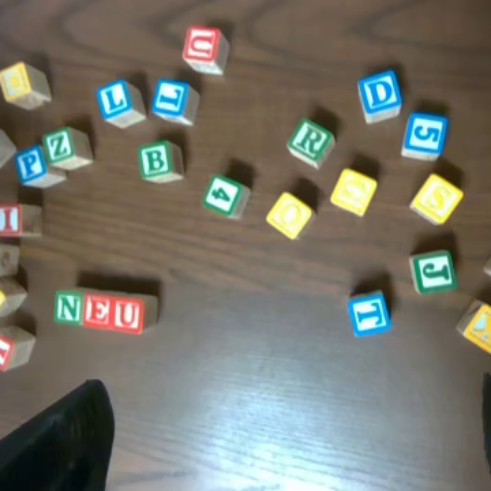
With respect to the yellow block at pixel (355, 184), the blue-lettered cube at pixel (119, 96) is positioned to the left in the frame.
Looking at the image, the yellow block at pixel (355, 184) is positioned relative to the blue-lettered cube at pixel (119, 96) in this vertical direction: down.
